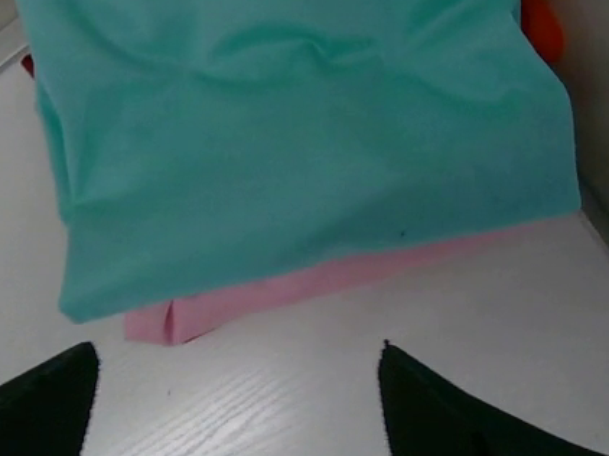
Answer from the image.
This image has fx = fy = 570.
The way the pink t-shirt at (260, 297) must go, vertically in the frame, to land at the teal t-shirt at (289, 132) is up.
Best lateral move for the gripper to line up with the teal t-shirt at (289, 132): right.
